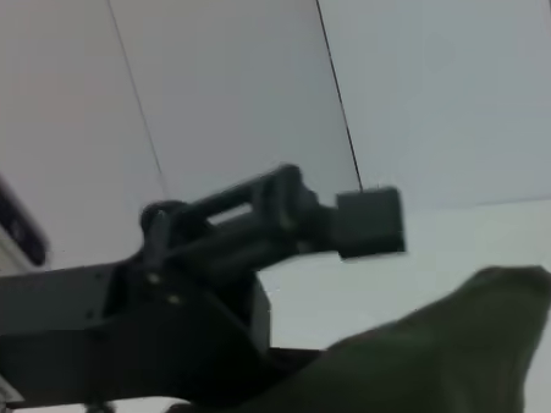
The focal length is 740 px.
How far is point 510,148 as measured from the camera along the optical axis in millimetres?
1086

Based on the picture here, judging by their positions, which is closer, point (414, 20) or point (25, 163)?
point (25, 163)

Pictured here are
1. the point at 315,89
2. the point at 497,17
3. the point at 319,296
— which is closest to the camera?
the point at 319,296

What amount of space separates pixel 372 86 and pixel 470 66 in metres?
0.190

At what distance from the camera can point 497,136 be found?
3.594ft

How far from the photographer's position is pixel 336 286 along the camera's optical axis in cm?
93.8

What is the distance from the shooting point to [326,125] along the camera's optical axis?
127.0 cm

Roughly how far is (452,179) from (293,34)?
352 millimetres

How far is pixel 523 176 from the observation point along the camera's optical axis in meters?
1.084

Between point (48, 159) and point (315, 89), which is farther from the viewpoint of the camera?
point (315, 89)

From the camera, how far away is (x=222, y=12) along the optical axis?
3.741ft

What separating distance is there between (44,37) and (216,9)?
281mm

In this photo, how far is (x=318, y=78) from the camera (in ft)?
4.140

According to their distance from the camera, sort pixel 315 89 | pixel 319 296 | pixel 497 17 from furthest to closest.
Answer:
pixel 315 89, pixel 497 17, pixel 319 296

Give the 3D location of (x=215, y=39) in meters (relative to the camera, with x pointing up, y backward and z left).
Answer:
(0.249, -1.127, 0.088)

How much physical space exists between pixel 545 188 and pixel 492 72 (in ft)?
0.612

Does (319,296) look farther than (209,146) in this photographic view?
No

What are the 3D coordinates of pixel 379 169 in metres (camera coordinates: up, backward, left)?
(0.065, -1.275, -0.180)

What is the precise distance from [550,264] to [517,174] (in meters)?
0.331

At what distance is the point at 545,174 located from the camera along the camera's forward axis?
3.471ft

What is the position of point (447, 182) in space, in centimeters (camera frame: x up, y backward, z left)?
(3.9, -118.2, -27.8)

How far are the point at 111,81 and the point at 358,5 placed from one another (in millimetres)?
436

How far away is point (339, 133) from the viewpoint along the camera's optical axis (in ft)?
4.226
